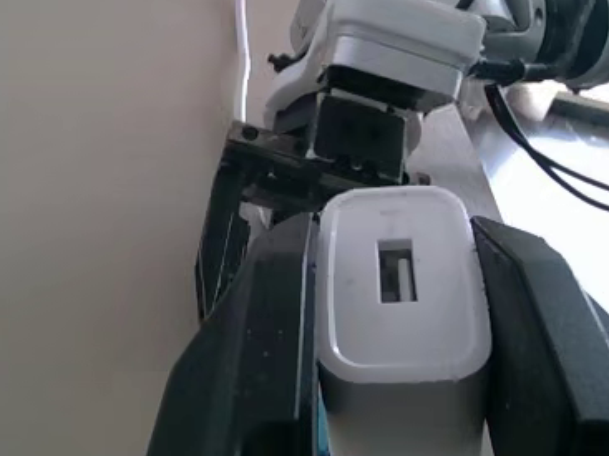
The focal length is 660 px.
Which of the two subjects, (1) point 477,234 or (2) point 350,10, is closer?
(1) point 477,234

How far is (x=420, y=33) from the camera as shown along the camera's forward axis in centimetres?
19.6

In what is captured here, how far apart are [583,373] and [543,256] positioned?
0.069ft

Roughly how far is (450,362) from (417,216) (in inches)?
1.00

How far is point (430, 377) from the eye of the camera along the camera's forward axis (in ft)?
0.25

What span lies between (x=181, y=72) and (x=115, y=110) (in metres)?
0.06

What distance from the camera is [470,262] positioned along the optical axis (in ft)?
0.29

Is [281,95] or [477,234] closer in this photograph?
[477,234]

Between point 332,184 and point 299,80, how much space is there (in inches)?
1.68

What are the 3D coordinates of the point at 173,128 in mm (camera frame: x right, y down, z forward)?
(-66, -51, 332)

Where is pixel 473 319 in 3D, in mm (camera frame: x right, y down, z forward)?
(21, 11, 82)

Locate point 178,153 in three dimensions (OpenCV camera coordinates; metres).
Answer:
(-0.061, -0.037, 0.318)

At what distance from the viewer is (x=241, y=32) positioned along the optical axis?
0.42 meters

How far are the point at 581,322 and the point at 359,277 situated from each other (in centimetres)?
3.0

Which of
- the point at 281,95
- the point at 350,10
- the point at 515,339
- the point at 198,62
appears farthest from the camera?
the point at 198,62

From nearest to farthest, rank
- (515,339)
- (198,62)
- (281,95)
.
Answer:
(515,339) → (281,95) → (198,62)

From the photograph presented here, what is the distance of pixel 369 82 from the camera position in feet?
0.69

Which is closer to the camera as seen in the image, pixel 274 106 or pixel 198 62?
pixel 274 106

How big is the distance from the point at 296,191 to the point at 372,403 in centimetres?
17.1

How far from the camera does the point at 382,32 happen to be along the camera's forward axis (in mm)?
195

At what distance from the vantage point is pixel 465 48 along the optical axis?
0.647 feet

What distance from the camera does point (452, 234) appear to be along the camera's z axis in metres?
0.09

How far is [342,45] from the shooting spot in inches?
7.80
